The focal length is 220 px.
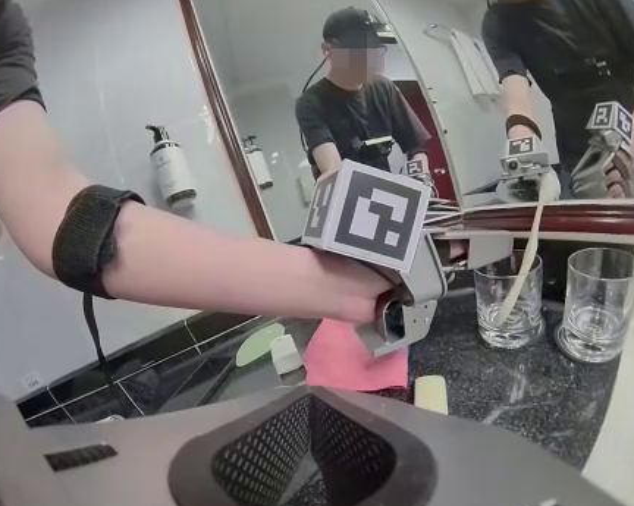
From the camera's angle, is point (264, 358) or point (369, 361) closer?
point (369, 361)

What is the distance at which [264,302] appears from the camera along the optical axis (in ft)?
0.51

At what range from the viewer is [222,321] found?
45.6cm

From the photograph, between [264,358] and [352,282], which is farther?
[264,358]

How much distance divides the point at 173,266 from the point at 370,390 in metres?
0.23

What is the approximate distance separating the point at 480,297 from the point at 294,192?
154.5 centimetres

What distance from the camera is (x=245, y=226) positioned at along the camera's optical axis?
469 millimetres

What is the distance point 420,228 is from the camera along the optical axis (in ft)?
0.48

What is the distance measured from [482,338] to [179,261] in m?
0.33

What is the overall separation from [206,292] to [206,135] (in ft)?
1.44

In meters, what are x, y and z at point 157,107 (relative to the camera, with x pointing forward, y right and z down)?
(0.382, -0.348, -0.331)

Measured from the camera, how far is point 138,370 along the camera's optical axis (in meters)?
0.38

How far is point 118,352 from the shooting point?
0.36 metres

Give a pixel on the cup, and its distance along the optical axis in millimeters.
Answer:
(509,305), 186 millimeters

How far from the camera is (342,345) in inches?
11.31

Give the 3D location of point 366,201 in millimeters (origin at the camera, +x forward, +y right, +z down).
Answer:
(145, 33, -35)

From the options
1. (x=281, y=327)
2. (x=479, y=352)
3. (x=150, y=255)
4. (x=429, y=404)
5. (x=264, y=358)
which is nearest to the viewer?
(x=150, y=255)

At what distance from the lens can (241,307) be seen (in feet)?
0.50
